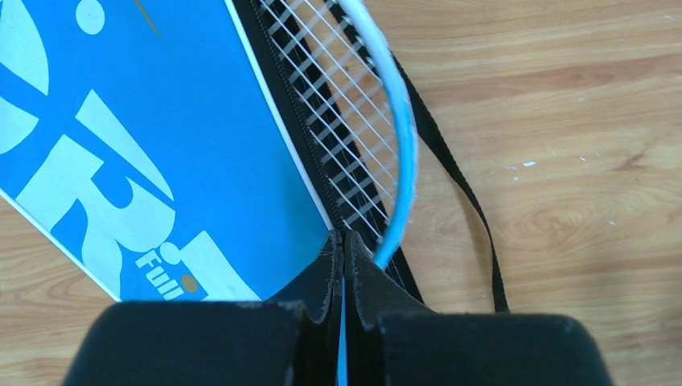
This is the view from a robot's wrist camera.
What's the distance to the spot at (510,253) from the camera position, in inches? 9.8 inches
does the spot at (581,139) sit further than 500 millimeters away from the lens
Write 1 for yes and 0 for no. 0
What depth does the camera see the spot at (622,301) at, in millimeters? 259 millimeters
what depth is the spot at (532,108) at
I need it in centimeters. 23.2 centimeters
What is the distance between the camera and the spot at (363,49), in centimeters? 21.9 centimeters
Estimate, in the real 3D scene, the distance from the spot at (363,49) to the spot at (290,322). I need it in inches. 8.4 inches
